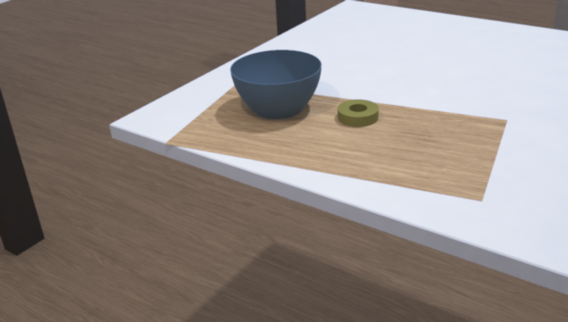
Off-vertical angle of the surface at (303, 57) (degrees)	7
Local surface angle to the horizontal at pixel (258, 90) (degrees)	80
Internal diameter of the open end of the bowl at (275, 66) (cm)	15.8
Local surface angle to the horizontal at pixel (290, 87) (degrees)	83
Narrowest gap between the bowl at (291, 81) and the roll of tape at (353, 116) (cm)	4.9
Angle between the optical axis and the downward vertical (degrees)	60
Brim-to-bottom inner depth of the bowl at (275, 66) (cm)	7.8
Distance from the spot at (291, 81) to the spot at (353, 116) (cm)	17.5
